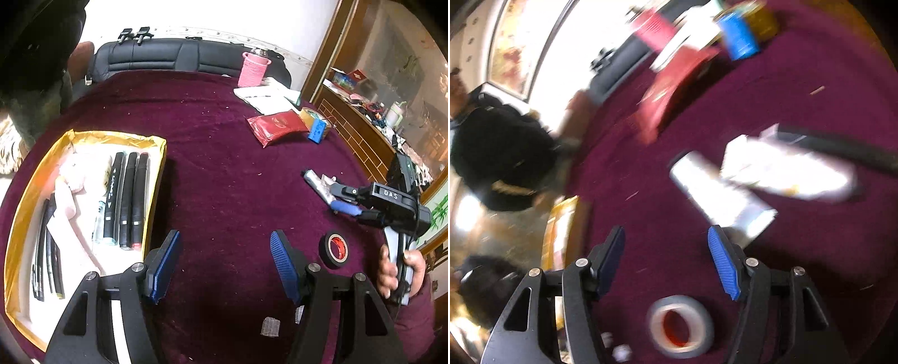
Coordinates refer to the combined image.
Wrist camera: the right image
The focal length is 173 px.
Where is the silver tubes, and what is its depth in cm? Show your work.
Position in the image: (719, 193)
Endpoints: (705, 217), (729, 183)
Apparent size = sqrt((729 - 705)**2 + (217 - 183)**2) = 42 px
Actual size ~ 3.4 cm
Distance from the camera = focal length * actual size / apparent size = 173 * 3.4 / 42 = 14.0 cm
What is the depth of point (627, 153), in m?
0.29
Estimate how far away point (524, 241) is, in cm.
214.7
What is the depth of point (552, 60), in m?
1.19
